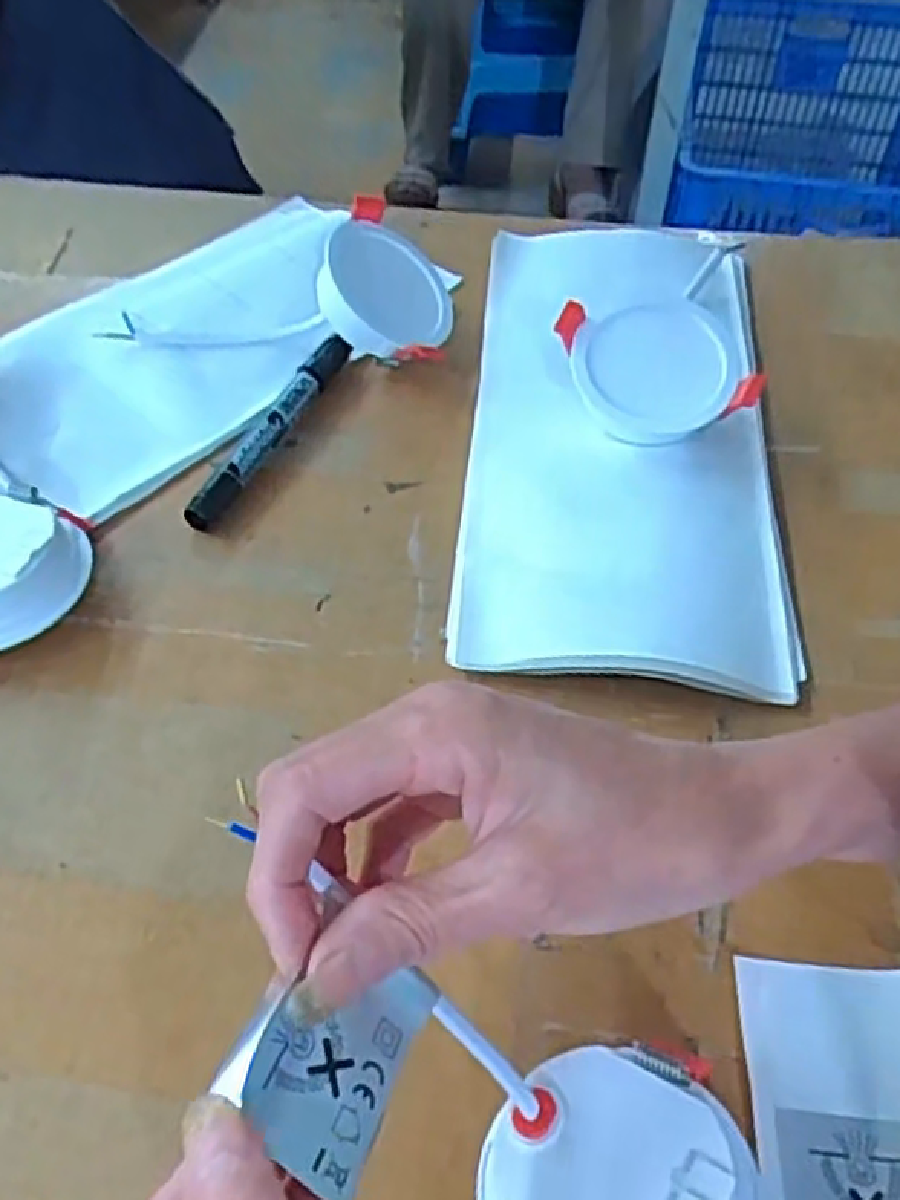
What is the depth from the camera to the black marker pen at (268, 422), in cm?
47.5
